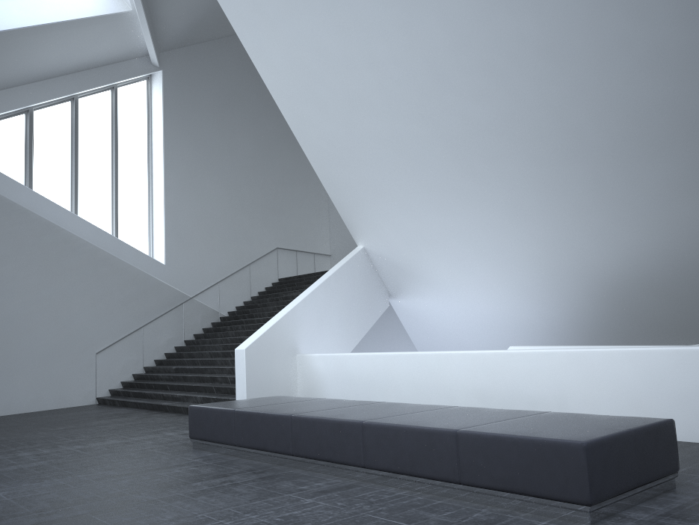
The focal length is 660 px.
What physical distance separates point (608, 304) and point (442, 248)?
3720 millimetres

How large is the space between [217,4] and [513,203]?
12.5 meters

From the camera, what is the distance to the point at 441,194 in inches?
514

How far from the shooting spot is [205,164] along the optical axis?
68.6 feet

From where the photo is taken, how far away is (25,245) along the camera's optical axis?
15.5 metres

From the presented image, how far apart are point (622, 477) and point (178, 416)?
9.62 meters

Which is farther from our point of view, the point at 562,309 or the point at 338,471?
the point at 562,309

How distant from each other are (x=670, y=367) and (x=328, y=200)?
1964cm

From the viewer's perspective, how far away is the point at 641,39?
7.84 m

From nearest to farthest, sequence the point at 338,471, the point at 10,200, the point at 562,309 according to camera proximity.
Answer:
the point at 338,471, the point at 562,309, the point at 10,200

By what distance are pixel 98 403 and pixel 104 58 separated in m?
9.06

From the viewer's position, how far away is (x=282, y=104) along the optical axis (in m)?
13.9

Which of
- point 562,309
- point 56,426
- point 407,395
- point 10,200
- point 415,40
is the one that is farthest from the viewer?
point 10,200

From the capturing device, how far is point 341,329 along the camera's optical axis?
50.9 ft

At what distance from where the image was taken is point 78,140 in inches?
696

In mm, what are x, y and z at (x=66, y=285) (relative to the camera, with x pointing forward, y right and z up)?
(16338, -6994, -564)

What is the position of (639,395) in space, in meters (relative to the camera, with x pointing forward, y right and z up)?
(8.17, 3.55, -1.63)

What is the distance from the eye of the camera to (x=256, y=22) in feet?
39.9

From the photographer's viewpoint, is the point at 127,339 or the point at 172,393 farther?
the point at 127,339

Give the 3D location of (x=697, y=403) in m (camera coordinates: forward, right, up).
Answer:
(7.66, 4.00, -1.62)

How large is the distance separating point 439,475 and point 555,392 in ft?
13.0

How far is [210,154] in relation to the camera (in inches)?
832

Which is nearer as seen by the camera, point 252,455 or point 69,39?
point 252,455
